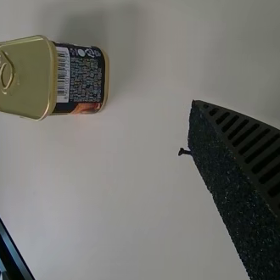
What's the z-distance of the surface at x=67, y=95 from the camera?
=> Approx. 21.7cm.
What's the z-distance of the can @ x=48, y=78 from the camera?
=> Approx. 20.8cm.
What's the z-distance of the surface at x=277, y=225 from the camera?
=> Approx. 7.3cm.
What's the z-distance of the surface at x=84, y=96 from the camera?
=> Approx. 22.7cm.
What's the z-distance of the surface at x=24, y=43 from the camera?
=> Approx. 23.0cm.
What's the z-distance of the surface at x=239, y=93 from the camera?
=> Approx. 17.3cm.
